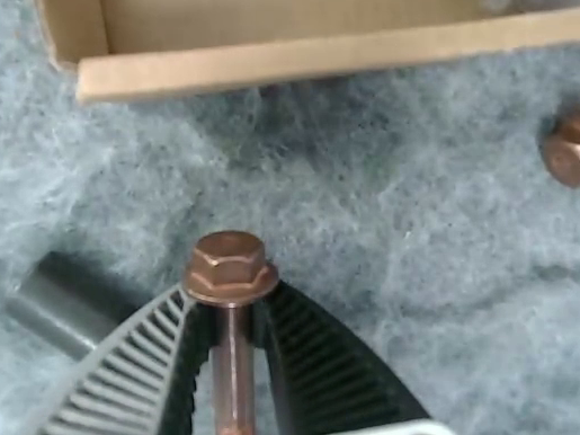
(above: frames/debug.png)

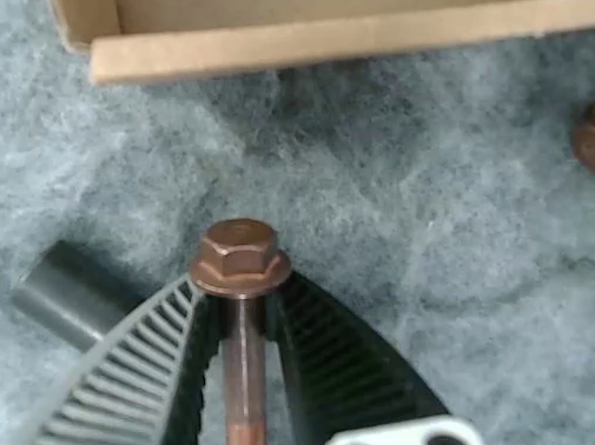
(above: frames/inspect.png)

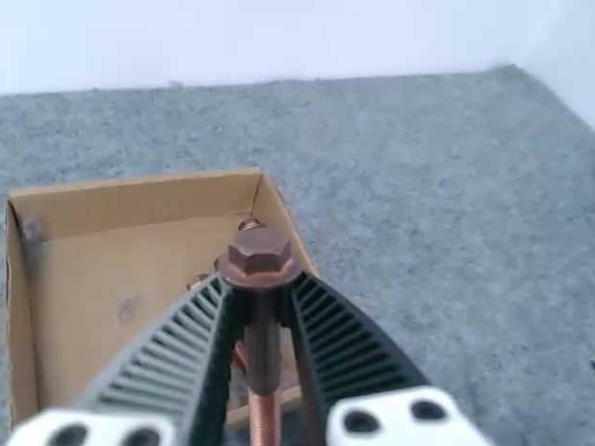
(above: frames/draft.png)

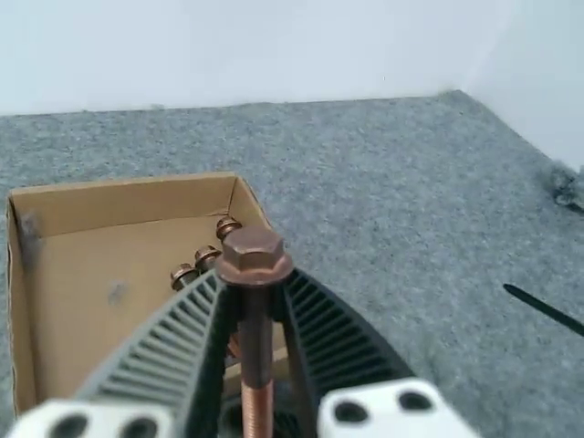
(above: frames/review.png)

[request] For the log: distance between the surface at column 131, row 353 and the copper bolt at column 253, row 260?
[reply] Best guess: 3.6 centimeters.
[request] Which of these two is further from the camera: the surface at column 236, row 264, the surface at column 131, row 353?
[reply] The surface at column 236, row 264 is more distant.
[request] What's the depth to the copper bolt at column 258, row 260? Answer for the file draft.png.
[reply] It's roughly 10.8 centimeters from the lens.
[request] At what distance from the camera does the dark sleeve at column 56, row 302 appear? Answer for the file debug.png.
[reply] 11.4 centimeters or so.
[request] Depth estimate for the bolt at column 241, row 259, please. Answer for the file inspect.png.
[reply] Approximately 10.5 centimeters.
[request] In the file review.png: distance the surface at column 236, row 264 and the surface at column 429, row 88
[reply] They're about 56.1 centimeters apart.
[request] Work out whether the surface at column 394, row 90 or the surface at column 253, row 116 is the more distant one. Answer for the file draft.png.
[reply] It would be the surface at column 394, row 90.
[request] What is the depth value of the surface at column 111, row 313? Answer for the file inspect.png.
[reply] Its depth is about 11.7 centimeters.
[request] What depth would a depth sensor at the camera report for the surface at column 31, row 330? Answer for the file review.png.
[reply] I'd say 24.2 centimeters.
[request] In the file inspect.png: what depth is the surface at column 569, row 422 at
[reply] It's 14.2 centimeters away.
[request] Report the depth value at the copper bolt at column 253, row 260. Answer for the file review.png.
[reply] About 10.8 centimeters from the camera.
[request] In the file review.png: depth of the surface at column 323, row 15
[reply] Roughly 42.4 centimeters from the viewpoint.
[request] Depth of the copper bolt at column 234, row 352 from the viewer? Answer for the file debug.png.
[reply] Around 11.1 centimeters.
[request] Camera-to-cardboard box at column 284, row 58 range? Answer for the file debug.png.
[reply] It's 7.9 centimeters away.
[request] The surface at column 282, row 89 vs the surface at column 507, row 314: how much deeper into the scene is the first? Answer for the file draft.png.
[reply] 11.2 centimeters, approximately.
